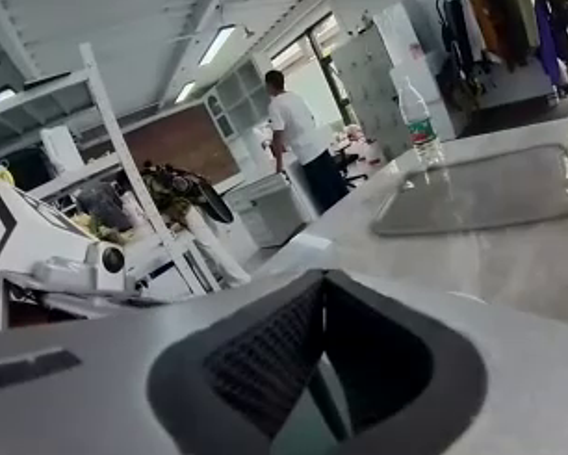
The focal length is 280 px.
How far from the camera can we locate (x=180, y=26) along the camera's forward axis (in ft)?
9.334

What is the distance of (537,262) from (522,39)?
274.0 centimetres

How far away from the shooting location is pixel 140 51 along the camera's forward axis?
302.5cm

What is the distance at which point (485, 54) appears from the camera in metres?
1.767

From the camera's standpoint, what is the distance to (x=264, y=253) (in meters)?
3.207

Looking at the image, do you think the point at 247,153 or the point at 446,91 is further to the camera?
the point at 247,153

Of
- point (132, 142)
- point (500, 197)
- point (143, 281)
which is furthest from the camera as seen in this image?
point (132, 142)

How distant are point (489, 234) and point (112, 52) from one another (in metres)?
3.994

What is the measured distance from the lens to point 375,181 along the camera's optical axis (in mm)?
717

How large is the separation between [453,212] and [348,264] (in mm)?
197

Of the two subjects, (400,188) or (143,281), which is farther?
(143,281)

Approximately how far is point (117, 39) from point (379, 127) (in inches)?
135.89

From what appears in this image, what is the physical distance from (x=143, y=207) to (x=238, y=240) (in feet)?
7.093

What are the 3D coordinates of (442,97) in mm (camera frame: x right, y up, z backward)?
(1645, 1257, -2359)

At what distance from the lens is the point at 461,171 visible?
0.514 metres

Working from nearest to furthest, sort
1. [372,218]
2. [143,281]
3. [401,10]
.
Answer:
[372,218] < [143,281] < [401,10]

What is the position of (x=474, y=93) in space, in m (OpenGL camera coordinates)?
(1.897, 1.213, -2.145)

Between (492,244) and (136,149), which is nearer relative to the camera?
(492,244)

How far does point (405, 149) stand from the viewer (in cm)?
321.9

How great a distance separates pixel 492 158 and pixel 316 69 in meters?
4.701

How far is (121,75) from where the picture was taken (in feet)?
11.516

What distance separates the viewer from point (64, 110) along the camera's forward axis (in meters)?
1.397

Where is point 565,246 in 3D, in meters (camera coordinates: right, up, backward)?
(0.317, -0.050, -0.242)
